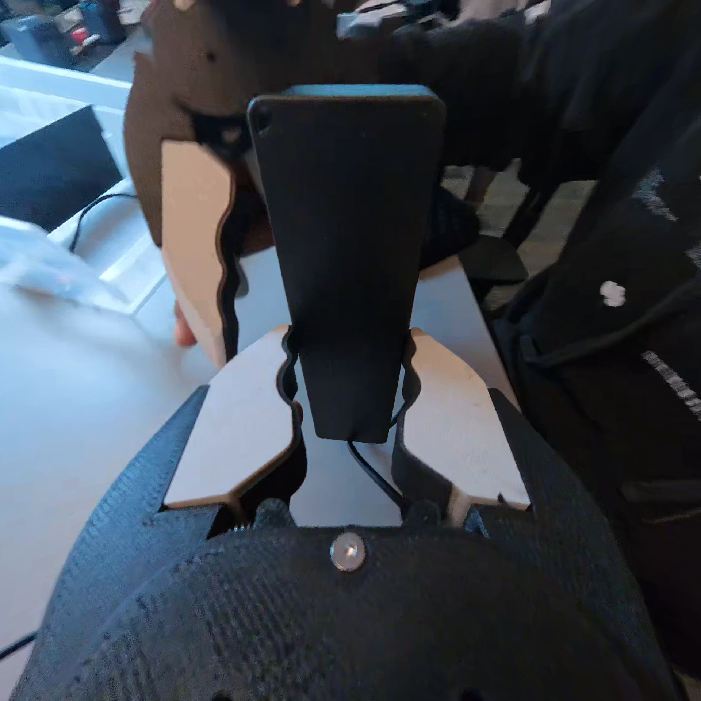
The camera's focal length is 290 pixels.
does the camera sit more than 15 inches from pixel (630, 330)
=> Nope
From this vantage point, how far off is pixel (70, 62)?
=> The depth is 21.4 inches.
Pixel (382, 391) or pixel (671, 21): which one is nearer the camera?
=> Pixel (382, 391) is the nearer one.
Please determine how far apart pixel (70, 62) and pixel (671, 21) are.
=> They're about 34.2 inches apart.
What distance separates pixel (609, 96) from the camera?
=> Looks like 9.2 inches.
